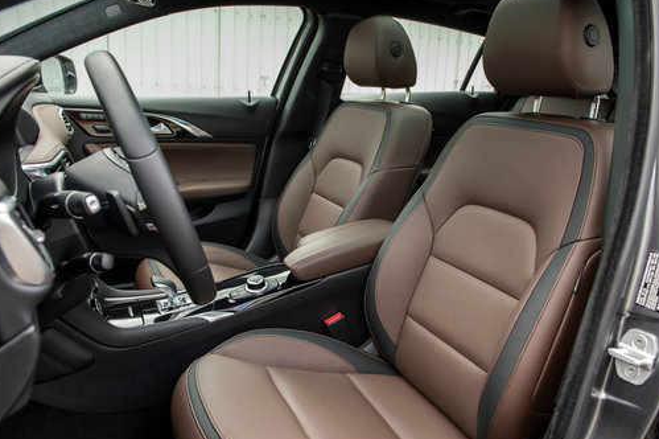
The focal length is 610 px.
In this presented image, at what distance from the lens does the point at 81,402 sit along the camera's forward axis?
4.77ft

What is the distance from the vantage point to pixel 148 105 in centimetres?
254

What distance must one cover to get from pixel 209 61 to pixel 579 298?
2344mm

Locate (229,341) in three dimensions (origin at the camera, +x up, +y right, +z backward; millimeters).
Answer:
(-309, -253, -1538)

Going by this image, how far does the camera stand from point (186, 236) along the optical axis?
1035 mm

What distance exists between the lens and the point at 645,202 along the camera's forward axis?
938mm

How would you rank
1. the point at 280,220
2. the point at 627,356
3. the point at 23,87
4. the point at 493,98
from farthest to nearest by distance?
1. the point at 493,98
2. the point at 280,220
3. the point at 627,356
4. the point at 23,87

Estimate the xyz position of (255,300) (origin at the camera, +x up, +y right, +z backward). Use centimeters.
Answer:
(-22, -20, -165)

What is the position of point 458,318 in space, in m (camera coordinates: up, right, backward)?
(-0.23, 0.30, -1.38)

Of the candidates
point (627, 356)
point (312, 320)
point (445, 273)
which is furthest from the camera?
point (312, 320)

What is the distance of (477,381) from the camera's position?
1261mm

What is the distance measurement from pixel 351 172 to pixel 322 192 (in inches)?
7.0

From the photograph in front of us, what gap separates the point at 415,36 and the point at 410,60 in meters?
0.66

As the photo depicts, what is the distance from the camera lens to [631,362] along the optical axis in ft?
3.03

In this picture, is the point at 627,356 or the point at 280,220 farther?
the point at 280,220

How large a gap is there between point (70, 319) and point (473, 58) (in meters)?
2.66

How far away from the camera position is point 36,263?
654 millimetres

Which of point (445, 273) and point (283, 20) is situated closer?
point (445, 273)

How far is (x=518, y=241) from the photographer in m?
1.31

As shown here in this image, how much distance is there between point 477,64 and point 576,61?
7.33 ft

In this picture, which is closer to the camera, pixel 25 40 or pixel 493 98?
pixel 25 40

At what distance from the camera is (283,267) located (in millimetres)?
1789

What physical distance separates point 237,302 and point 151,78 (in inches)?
60.9
